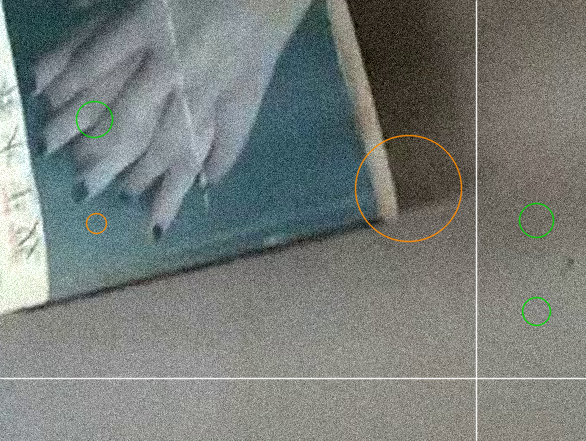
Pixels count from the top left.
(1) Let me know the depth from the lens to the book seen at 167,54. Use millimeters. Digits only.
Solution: 245
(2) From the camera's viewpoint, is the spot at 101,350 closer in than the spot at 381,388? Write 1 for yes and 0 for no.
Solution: 0
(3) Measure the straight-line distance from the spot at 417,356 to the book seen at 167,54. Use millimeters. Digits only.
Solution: 141
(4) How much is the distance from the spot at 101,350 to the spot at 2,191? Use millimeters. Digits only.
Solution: 87
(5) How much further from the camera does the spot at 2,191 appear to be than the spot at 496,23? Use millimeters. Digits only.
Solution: 87
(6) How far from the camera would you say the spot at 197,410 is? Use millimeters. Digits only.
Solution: 277
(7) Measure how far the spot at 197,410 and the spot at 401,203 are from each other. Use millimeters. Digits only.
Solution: 120
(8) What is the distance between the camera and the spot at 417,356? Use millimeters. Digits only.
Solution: 234
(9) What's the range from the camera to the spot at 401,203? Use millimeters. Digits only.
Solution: 235
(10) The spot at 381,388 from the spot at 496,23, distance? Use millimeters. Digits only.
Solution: 130
